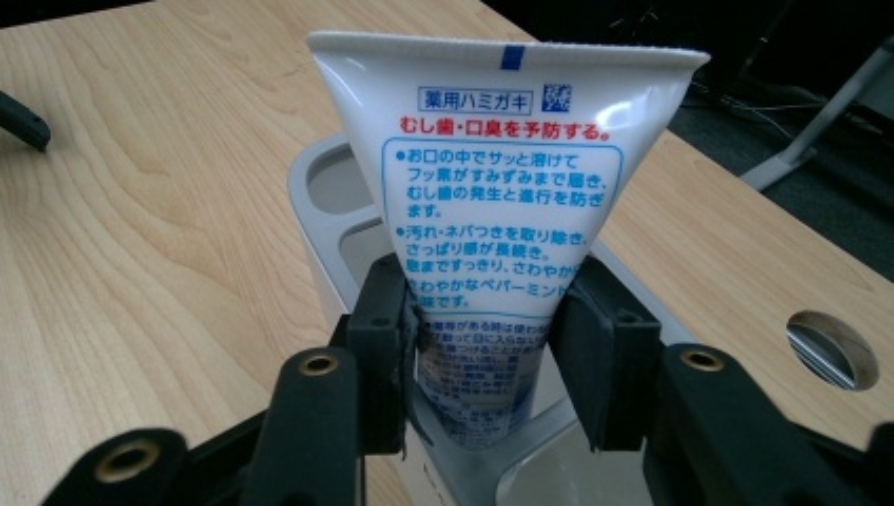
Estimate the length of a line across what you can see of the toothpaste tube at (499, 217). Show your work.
Actual span ≈ 7.4 cm
Opposite edges: (488, 444), (509, 44)
Apparent span = √((509 - 488)² + (444 - 44)²) = 401 px
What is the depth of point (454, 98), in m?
0.072
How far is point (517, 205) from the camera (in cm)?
7.6
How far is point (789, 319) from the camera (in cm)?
27.4
